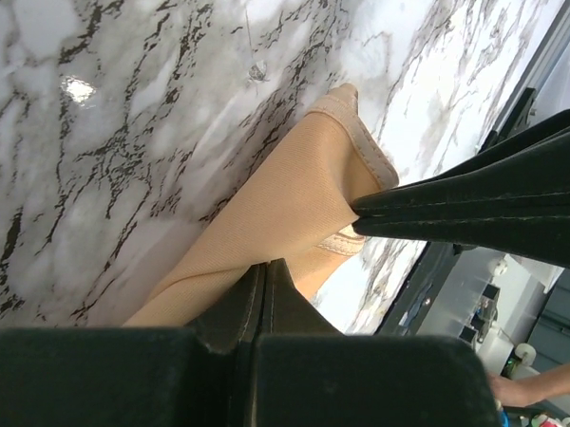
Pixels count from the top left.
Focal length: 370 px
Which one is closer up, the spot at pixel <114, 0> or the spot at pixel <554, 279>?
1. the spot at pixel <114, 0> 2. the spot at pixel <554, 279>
1. the spot at pixel <114, 0>
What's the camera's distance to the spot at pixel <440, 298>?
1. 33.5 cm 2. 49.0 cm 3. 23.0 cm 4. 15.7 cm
2. 49.0 cm
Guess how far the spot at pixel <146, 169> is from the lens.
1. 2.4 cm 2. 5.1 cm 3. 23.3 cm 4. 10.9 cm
4. 10.9 cm
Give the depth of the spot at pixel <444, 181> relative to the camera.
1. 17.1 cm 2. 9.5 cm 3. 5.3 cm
2. 9.5 cm
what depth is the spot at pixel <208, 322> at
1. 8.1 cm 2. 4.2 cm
1. 8.1 cm
